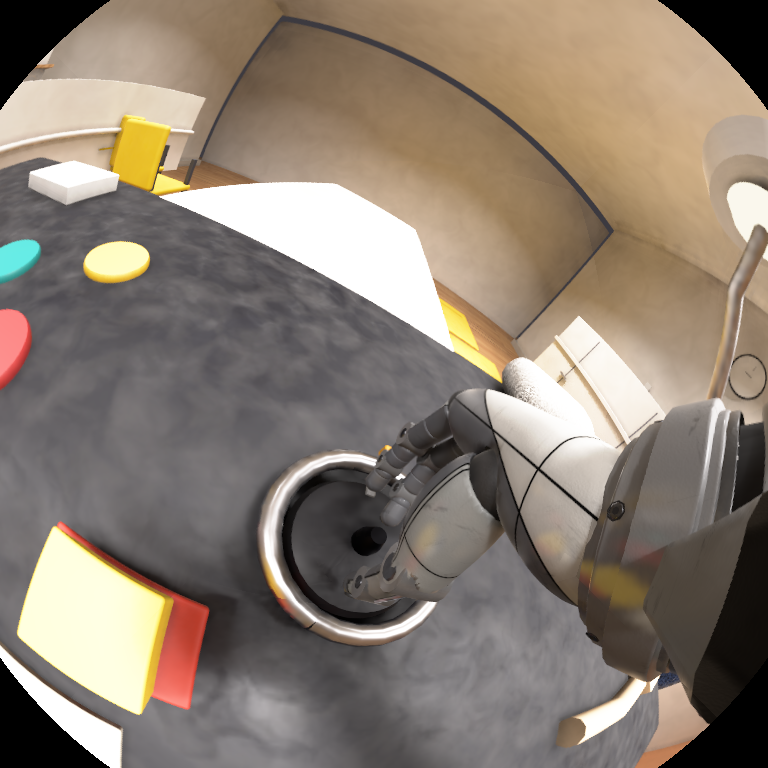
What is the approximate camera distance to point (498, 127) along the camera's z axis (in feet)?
9.701

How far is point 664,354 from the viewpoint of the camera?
6.949 ft

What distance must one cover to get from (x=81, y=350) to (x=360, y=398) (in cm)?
28.6

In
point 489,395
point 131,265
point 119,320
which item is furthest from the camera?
point 131,265

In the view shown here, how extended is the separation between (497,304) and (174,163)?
5.374 meters

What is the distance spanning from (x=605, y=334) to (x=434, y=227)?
3165mm

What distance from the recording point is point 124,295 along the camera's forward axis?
197mm

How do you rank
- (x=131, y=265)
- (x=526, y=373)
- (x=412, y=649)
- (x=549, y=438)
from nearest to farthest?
(x=549, y=438) → (x=412, y=649) → (x=131, y=265) → (x=526, y=373)

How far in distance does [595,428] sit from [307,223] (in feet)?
7.876

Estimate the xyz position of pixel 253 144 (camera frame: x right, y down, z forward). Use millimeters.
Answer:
(-2222, -4078, 3256)

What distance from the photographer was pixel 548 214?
12.424ft

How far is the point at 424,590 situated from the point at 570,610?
1.198 feet

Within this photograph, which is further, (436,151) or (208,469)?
(436,151)

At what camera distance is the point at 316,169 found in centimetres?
363.7

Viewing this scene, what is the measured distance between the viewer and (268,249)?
426 mm

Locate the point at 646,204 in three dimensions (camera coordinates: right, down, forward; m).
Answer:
(3.230, -2.208, 1.901)

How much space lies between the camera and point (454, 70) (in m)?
2.037

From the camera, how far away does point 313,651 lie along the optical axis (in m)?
0.116

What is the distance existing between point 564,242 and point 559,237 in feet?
0.489

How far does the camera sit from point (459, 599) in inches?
7.61

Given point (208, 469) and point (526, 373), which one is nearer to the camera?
point (208, 469)

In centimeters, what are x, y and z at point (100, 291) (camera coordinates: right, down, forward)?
(-29.4, -9.6, 17.8)

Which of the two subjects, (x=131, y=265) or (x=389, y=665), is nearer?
(x=389, y=665)
